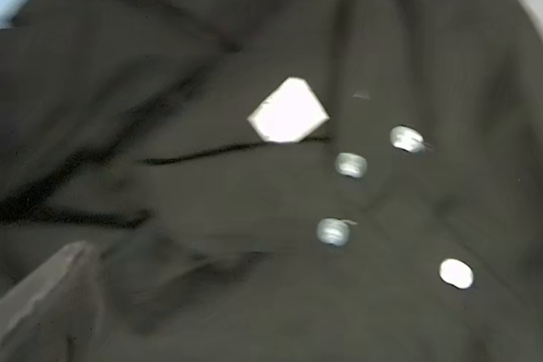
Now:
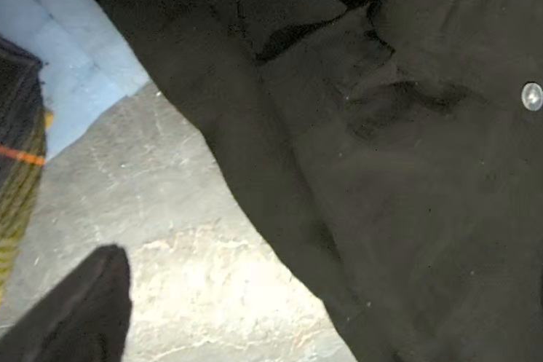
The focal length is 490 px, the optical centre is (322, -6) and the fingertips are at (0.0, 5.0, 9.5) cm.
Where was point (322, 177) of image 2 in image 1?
out of view
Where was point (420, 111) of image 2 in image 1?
[207, 289]
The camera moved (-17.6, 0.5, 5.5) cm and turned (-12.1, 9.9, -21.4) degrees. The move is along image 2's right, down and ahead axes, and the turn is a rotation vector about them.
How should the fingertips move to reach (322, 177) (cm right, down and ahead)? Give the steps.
In image 1: out of view, so can't triangulate
Depth ≈ 18.1 cm
Right of the camera ≈ 0.0 cm
Down from the camera ≈ 6.3 cm
From the fingertips = (right, down, depth) - fingertips = (0.0, 6.3, 18.1) - (0.0, 5.0, 9.5) = (0.0, 1.3, 8.6) cm
Would the fingertips close on that exact spot? no
